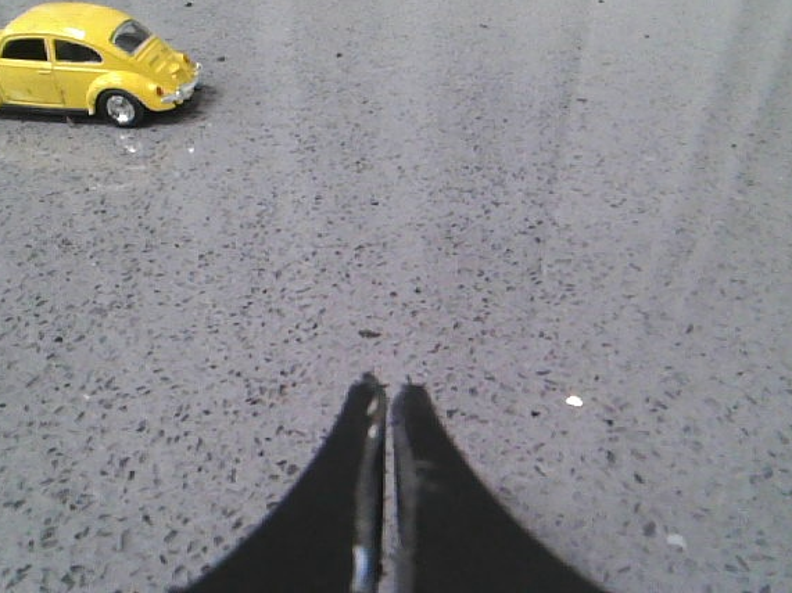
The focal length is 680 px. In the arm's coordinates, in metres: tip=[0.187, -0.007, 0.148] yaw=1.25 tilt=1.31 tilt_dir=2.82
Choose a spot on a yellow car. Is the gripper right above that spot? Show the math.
Yellow car: at (70, 56)
Where the gripper would land: (396, 555)
Error right in the picture ≈ -0.126 m
Error up in the picture ≈ 0.198 m
Picture right, in the arm's axes = (cos(yaw), sin(yaw)) = (cos(1.25), sin(1.25)) = (0.315, 0.949)
Picture up, in the arm's axes = (-sin(yaw), cos(yaw)) = (-0.949, 0.315)
Move = error right × picture right + error up × picture up = -0.126 × (0.315, 0.949) + 0.198 × (-0.949, 0.315) = (-0.228, -0.057) m
Goal = tip + move = (0.187, -0.007) + (-0.228, -0.057) = (-0.041, -0.064) m
Length of the move = √((-0.228)² + (-0.057)²) = 0.235 m
Lined up (within 0.02 m)? 0.235 ≥ 0.02, so no
